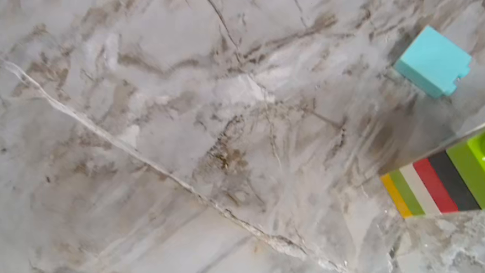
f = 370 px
> Does the loose light blue brick near x=432, y=61 stay within the width that fits between gripper fingers opened to 3 cm?
(A) Yes
(B) No
B
> Right or left: which way would the loose light blue brick near x=432, y=61 need to move to be horizontally centred in the frame?
(A) left
(B) right
A
